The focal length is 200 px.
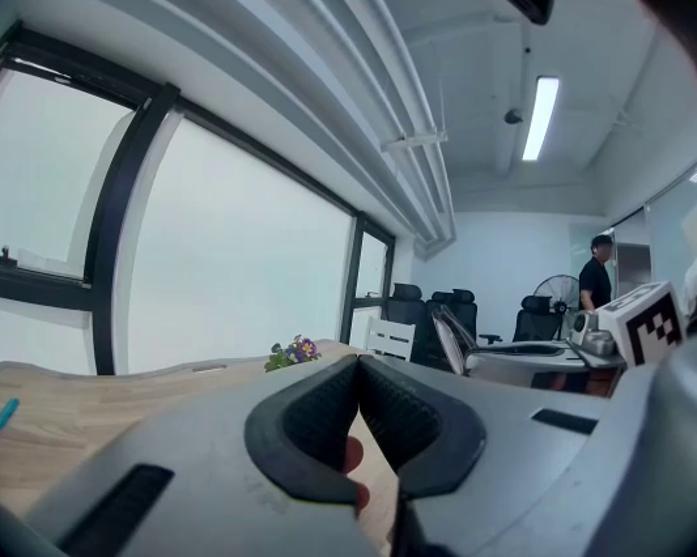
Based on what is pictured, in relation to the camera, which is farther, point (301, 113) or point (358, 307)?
point (358, 307)

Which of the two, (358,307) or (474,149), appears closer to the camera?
(358,307)

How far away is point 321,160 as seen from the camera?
3.424 ft

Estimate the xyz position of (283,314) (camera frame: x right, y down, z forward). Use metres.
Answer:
(-0.444, 0.249, 1.307)

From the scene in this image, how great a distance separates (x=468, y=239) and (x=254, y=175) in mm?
3232

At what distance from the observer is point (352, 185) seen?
51.71 inches

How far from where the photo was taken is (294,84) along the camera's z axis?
2.279 ft

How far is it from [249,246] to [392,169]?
3.990 feet

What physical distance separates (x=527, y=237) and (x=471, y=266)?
3.413ft

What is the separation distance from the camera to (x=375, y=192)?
59.16 inches

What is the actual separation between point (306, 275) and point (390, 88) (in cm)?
128.9

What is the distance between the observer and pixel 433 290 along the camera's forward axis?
10.493ft

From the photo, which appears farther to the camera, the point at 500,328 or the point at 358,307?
the point at 500,328

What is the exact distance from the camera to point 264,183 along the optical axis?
105.2 centimetres

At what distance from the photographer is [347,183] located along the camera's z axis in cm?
131.3

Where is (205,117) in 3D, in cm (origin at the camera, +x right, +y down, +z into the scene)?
(-68.6, -74.9, 63.7)

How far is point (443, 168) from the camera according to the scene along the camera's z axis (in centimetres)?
123.7

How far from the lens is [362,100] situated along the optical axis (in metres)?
0.754

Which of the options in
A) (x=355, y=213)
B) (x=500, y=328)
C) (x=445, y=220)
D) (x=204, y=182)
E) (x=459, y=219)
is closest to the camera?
(x=204, y=182)

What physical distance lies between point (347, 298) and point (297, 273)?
23.95 inches

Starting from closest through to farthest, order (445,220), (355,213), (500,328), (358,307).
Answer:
(355,213) < (358,307) < (445,220) < (500,328)

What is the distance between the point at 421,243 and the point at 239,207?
9.422 ft

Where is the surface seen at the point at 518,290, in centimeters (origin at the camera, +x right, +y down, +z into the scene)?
(258.3, 23.8, 245.3)
